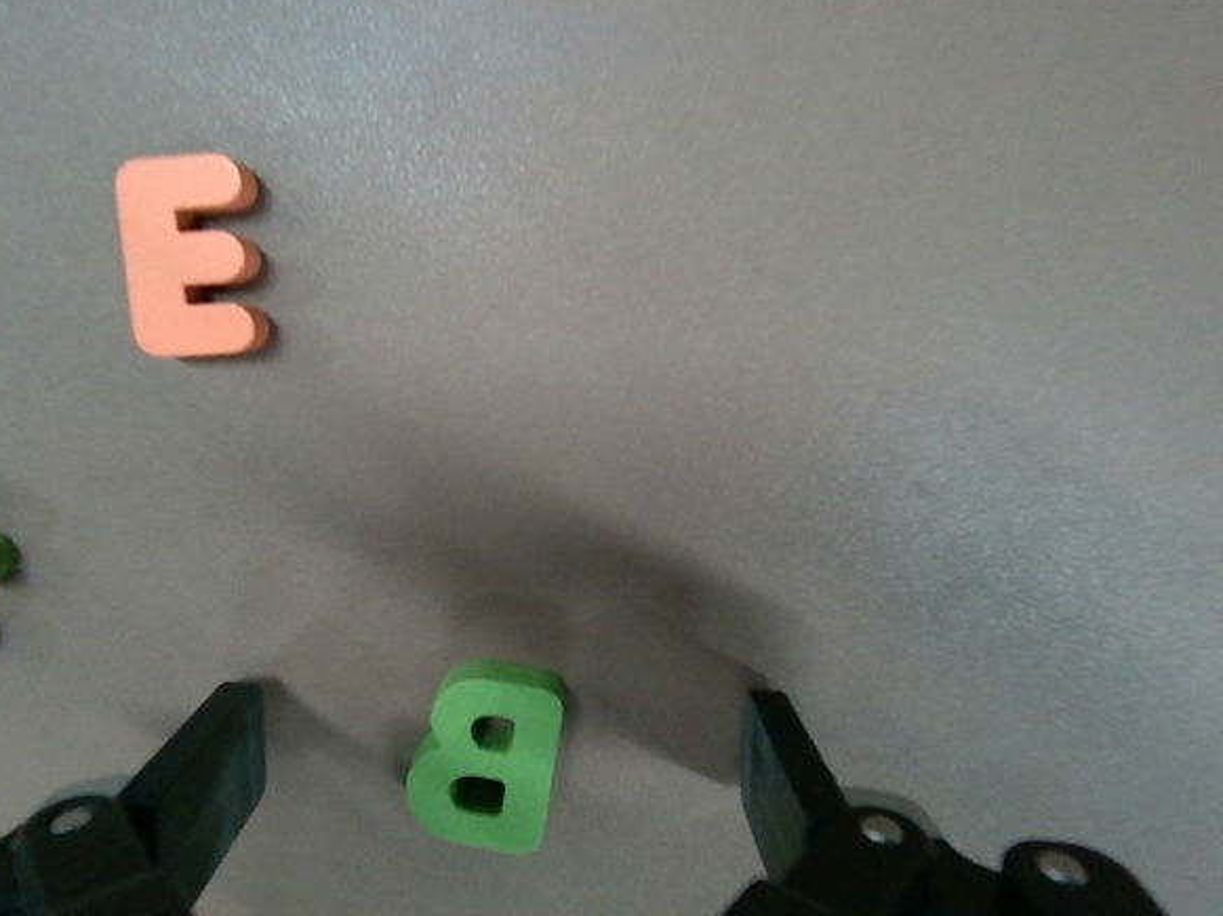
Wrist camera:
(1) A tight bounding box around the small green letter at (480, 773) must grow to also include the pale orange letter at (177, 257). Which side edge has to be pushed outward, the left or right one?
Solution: left
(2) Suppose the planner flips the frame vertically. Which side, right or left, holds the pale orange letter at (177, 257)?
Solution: left
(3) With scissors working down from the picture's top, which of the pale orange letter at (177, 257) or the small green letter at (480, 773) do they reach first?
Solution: the pale orange letter
